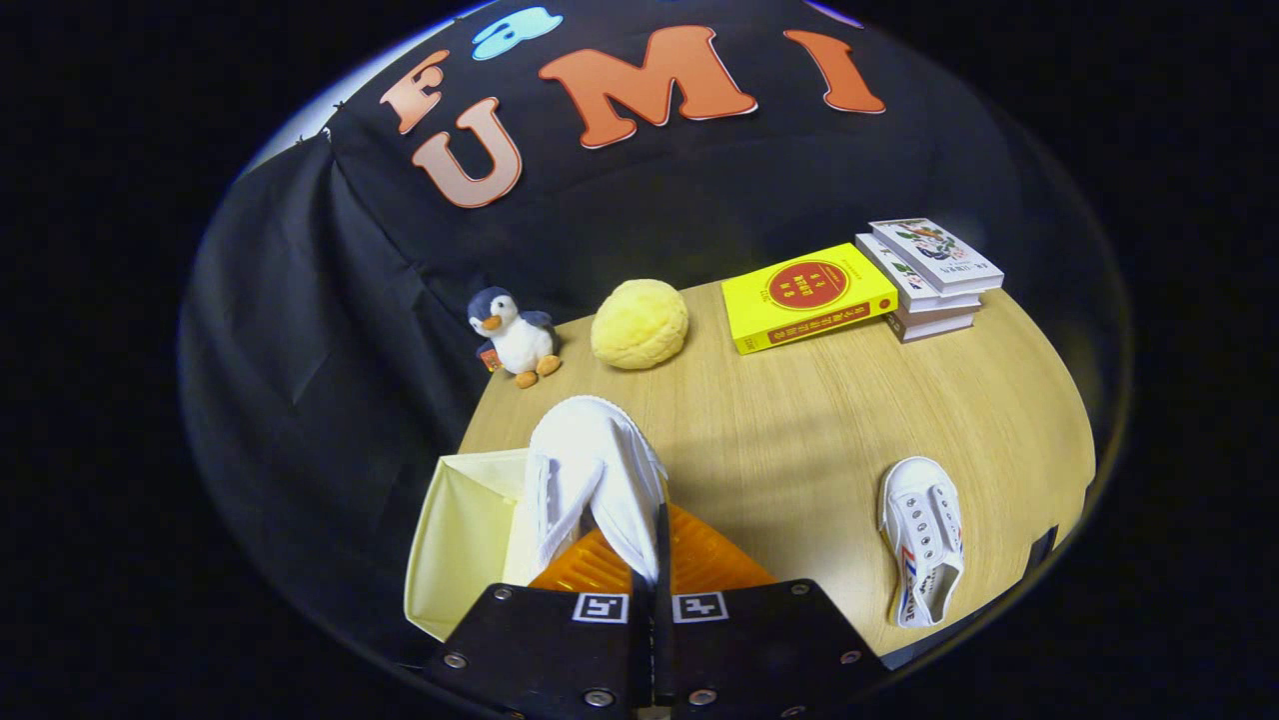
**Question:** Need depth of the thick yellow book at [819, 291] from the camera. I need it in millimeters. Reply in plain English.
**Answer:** The camera sees the thick yellow book at [819, 291] at a depth of 428 mm.

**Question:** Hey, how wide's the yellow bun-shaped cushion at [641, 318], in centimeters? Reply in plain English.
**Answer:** To fit around the yellow bun-shaped cushion at [641, 318], the fingers should spread 14.8 cm.

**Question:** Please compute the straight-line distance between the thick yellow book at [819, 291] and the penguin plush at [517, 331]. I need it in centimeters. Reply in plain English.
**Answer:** The vector from the thick yellow book at [819, 291] to the penguin plush at [517, 331] has a length of 52.3 cm.

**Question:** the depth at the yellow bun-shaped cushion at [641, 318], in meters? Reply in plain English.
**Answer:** Seen from the camera, the yellow bun-shaped cushion at [641, 318] lies at a depth of 0.470 m.

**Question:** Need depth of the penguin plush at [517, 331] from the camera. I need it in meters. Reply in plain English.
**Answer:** The penguin plush at [517, 331] lies at roughly 0.574 m from the camera.

